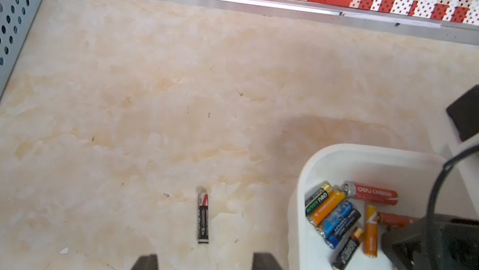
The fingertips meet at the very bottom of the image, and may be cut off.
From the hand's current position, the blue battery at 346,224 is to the right.
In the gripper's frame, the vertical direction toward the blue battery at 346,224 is down.
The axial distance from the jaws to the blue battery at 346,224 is 0.12 metres.
